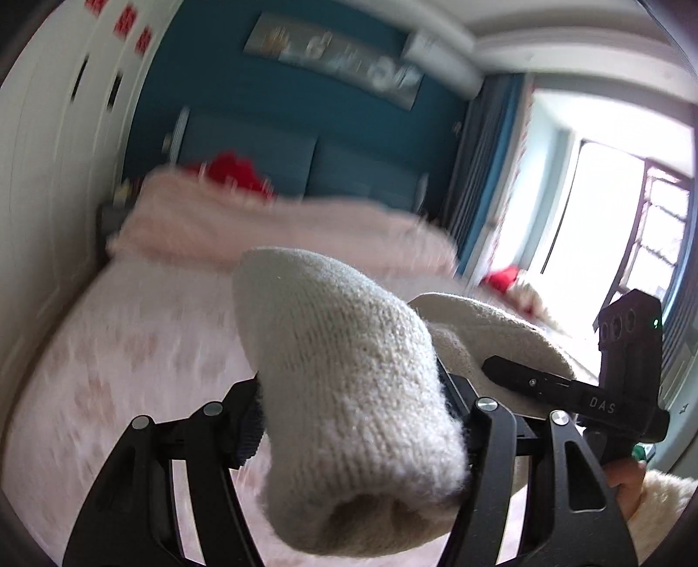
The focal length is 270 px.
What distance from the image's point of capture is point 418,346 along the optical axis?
8.4 cm

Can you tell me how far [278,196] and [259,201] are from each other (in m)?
0.56

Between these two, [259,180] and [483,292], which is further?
[483,292]

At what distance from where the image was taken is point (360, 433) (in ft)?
0.19

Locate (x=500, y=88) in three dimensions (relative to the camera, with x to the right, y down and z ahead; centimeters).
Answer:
(138.6, -180.8, 169.7)

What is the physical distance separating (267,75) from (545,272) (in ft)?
10.39

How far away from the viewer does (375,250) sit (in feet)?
4.16

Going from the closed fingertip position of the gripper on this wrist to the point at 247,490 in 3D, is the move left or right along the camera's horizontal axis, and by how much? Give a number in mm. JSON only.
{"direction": "left", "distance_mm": 133}

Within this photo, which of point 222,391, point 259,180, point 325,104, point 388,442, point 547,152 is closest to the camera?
point 388,442

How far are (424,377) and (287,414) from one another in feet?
0.14

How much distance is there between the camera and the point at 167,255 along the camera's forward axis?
736mm

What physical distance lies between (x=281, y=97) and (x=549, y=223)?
2.75 meters

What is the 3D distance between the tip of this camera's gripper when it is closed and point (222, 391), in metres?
0.38

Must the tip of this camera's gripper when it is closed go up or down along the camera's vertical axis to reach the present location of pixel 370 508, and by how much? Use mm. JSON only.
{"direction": "down", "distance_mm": 20}

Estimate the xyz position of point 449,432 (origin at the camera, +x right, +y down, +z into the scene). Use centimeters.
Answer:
(2.7, 4.1, 6.3)

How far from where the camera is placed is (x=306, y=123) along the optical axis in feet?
5.52

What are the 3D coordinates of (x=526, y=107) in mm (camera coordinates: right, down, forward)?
(1545, -1548, 1591)

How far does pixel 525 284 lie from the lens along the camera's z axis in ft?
6.09

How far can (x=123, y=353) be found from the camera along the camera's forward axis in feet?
1.19

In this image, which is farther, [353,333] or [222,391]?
[222,391]

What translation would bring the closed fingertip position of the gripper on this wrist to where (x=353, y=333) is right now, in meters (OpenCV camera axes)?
(0.001, -0.021, -0.052)

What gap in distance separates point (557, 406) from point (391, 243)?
130.7 cm

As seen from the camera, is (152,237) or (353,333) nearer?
(353,333)

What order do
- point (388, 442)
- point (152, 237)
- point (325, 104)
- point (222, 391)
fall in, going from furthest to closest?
point (325, 104) → point (152, 237) → point (222, 391) → point (388, 442)

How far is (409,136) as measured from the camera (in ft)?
6.70

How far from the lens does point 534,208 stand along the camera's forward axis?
2215 millimetres

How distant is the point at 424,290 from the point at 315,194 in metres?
1.05
